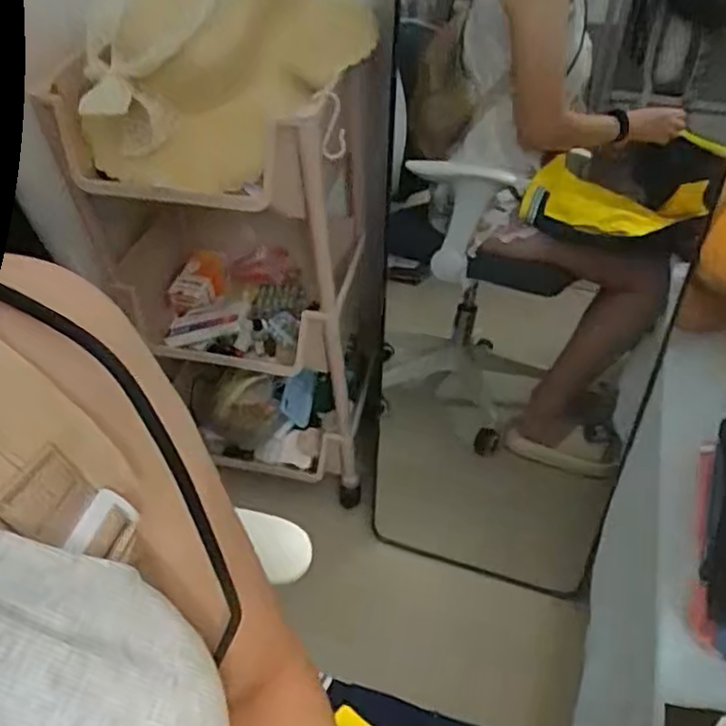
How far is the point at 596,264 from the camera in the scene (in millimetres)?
1509

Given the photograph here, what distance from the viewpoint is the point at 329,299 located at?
0.96m

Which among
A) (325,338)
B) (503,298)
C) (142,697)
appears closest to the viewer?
(142,697)

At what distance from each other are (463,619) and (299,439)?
45.2cm

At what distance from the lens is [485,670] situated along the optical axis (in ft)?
4.02

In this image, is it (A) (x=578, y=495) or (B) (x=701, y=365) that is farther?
(A) (x=578, y=495)

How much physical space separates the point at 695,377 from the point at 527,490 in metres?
0.93

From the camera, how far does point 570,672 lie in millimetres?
1166

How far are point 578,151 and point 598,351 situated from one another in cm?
65.0

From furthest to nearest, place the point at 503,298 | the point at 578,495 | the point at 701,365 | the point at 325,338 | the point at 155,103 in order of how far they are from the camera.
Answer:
the point at 503,298 > the point at 578,495 > the point at 325,338 > the point at 701,365 > the point at 155,103

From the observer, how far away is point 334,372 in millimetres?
1078

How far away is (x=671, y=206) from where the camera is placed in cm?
172.9

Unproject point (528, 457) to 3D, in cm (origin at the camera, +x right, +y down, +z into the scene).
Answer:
(42.6, 24.4, 173.5)

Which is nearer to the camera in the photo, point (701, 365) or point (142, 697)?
point (142, 697)

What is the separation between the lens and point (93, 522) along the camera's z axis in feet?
0.76

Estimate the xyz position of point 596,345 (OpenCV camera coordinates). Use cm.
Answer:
(57.9, -4.4, 167.1)

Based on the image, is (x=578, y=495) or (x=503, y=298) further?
(x=503, y=298)

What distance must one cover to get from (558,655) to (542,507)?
22.44 inches

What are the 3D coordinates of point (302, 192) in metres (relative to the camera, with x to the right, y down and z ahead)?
(-0.073, -0.205, 0.814)

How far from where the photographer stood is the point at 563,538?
1693 millimetres

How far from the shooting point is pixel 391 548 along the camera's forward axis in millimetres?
1290

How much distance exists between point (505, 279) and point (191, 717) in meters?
1.50

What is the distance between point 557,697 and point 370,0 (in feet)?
3.72
